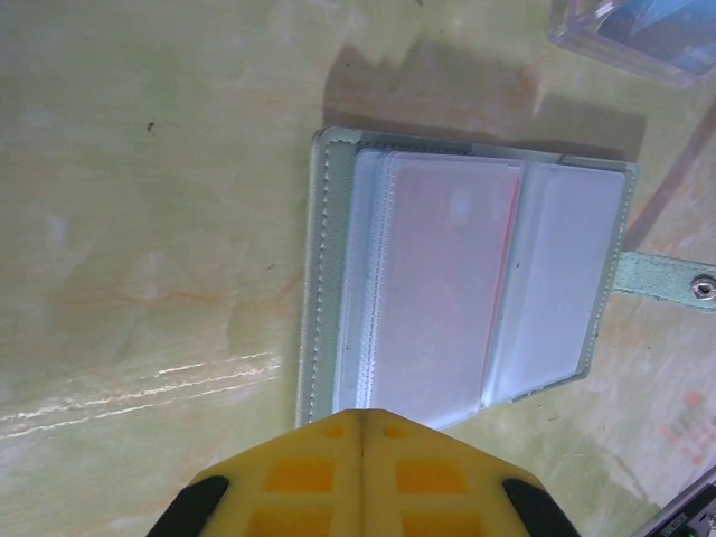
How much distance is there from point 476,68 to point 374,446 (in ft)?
0.381

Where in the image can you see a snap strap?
(672,280)

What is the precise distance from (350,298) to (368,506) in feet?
0.224

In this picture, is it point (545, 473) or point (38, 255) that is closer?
point (38, 255)

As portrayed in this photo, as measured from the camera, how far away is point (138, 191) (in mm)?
95

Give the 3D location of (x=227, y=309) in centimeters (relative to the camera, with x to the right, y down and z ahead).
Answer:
(-3.4, 1.1, 11.4)

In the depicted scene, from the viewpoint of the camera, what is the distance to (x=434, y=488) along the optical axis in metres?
0.072

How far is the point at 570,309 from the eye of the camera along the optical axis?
18.8 centimetres

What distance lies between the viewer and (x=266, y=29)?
0.100 m

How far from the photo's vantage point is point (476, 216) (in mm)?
139

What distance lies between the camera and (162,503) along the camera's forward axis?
0.389 ft

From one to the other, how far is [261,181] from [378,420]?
0.063 m

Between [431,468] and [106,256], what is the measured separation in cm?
7.9

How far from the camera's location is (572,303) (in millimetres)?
187

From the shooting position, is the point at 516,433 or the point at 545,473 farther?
the point at 545,473

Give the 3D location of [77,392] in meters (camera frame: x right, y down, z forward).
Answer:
(-0.064, 0.028, 0.100)

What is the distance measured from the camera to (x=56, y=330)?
3.70 inches

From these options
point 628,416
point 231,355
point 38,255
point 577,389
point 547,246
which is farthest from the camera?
point 628,416
